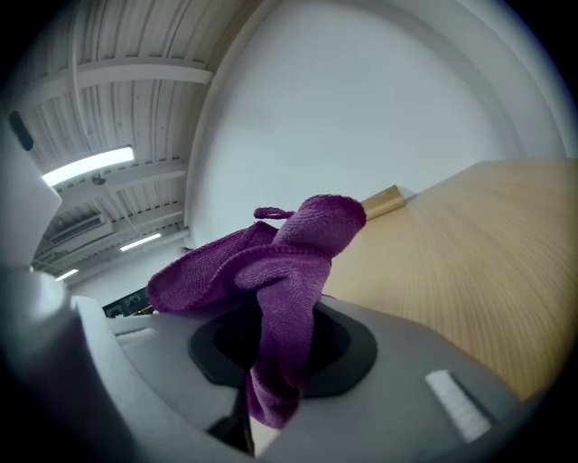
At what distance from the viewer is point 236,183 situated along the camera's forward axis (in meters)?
1.294

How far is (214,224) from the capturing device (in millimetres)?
1942

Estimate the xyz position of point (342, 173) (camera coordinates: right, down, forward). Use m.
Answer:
(0.287, -0.281, 0.653)

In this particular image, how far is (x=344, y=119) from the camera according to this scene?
545mm

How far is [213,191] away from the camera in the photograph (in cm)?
164.5

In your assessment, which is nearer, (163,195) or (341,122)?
(341,122)

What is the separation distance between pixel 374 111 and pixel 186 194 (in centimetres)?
304.8

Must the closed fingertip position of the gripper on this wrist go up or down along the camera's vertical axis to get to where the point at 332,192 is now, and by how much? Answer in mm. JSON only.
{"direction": "up", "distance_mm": 248}

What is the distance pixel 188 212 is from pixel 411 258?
11.634 ft

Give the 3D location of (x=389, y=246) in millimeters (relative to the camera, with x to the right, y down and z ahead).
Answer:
(218, 40, 250)

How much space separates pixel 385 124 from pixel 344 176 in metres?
0.318

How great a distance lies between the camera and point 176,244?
138.36 inches

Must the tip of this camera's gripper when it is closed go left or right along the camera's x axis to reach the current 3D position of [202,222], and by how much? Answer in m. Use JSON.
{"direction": "left", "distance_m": 1.534}

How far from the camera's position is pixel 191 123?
145.1cm

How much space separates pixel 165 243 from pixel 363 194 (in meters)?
4.833

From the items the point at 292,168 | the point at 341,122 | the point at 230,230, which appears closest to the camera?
the point at 341,122

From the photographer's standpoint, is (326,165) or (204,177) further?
(204,177)

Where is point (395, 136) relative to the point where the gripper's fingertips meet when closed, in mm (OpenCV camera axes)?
(474, -449, 329)

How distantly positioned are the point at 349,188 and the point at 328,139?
283mm

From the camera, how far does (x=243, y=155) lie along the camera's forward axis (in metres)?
1.100

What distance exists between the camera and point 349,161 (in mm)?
612

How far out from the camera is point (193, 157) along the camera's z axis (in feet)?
5.582

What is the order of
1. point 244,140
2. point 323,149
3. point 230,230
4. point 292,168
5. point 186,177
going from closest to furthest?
1. point 323,149
2. point 292,168
3. point 244,140
4. point 230,230
5. point 186,177

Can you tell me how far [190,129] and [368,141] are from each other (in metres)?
2.367

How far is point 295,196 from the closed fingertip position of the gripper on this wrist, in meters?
0.842

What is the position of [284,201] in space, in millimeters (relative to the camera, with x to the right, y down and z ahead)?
(-24, -191, 984)

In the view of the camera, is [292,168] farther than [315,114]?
Yes
